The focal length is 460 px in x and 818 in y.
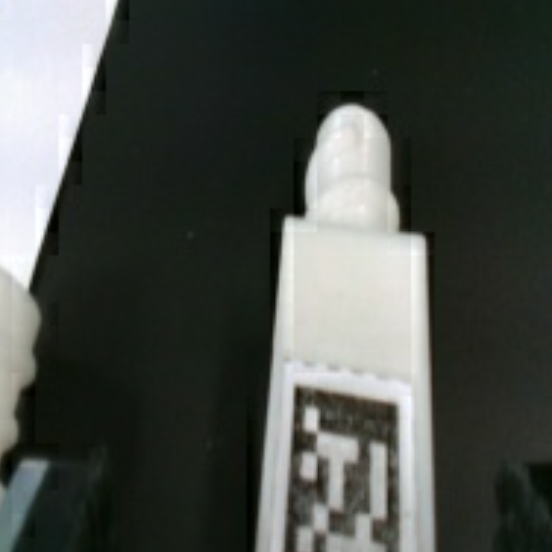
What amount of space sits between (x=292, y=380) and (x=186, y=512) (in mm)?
40

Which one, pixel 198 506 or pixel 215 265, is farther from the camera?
pixel 215 265

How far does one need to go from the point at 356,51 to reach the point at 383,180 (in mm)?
53

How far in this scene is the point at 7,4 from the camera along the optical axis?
17.6cm

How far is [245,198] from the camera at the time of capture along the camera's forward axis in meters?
0.144

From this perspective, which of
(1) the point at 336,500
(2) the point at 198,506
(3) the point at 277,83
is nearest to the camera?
(1) the point at 336,500

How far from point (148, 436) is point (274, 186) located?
2.21 inches

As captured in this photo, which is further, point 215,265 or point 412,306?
point 215,265

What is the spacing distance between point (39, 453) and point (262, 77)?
0.094 m

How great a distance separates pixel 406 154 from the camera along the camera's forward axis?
146 mm

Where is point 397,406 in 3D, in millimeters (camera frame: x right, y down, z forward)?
(23, 14, 89)

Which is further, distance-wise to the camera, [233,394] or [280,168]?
[280,168]

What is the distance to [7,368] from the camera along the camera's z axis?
10.9cm

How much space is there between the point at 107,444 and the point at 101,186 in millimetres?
50

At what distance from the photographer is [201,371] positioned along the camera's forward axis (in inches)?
4.97

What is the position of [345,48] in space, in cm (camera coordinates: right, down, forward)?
(2.4, -4.5, 16.2)

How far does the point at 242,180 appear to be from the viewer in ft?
0.479

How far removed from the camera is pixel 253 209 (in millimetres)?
142

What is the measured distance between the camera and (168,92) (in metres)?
0.159

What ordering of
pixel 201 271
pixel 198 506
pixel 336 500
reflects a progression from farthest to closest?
pixel 201 271
pixel 198 506
pixel 336 500

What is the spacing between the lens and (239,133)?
152 mm

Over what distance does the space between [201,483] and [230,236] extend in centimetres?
4.3

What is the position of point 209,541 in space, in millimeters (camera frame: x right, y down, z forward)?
(-16, 36, 112)
